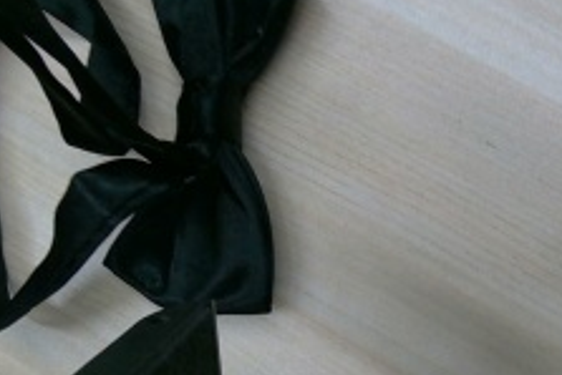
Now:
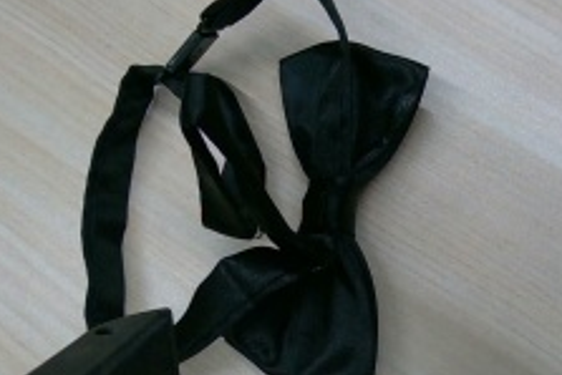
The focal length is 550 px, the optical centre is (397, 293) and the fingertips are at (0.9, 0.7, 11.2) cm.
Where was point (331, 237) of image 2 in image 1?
[206, 145]
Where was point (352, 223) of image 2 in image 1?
[237, 131]
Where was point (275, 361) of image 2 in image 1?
[163, 288]
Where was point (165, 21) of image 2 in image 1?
out of view
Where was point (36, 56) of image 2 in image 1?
out of view
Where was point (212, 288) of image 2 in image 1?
[71, 206]
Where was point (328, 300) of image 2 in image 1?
[215, 218]
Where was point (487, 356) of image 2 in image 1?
[399, 269]
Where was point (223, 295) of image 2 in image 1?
[83, 213]
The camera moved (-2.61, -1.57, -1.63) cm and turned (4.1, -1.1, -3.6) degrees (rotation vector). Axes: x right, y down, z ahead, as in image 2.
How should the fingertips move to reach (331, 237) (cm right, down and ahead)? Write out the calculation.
In image 1: (206, 145)
Lens distortion: small
Without the rotation = (206, 145) rotated by (-4.1, 1.1, 3.6) degrees = (229, 176)
Parallax in x = 229 - 331 = -102 px
Pixels from centre = 229 - 397 = -168 px
Depth = (focal length * move right - pixels from centre * move ahead) / parallax = (550 * (-2.61) - (-168) * (-1.63)) / (-102) = (-1435.5 - 273.84) / (-102) = -1709.34 / (-102) = 16.8 cm
Right of the camera = (x - centre x) * depth / focal length = (331 - 397) * 16.8 / 550 = -2.0 cm
Down from the camera = (y - centre y) * depth / focal length = (237 - 293) * 16.8 / 550 = -1.7 cm
Offset = (right, down, depth) - fingertips = (-2.0, -1.7, 16.8) - (0.9, 0.7, 11.2) = (-2.9, -2.4, 5.6) cm
Would closing now pinch that exact spot? no
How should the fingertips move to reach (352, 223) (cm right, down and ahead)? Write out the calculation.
In image 1: (237, 131)
Lens distortion: small
Without the rotation = (237, 131) rotated by (-4.1, 1.1, 3.6) degrees = (260, 165)
Parallax in x = 260 - 352 = -92 px
Pixels from centre = 260 - 397 = -137 px
Depth = (focal length * move right - pixels from centre * move ahead) / parallax = (550 * (-2.61) - (-137) * (-1.63)) / (-92) = (-1435.5 - 223.31) / (-92) = -1658.81 / (-92) = 18.0 cm
Right of the camera = (x - centre x) * depth / focal length = (352 - 397) * 18.0 / 550 = -1.5 cm
Down from the camera = (y - centre y) * depth / focal length = (223 - 293) * 18.0 / 550 = -2.3 cm
Offset = (right, down, depth) - fingertips = (-1.5, -2.3, 18.0) - (0.9, 0.7, 11.2) = (-2.4, -3.0, 6.8) cm
Would closing now pinch that exact spot? no
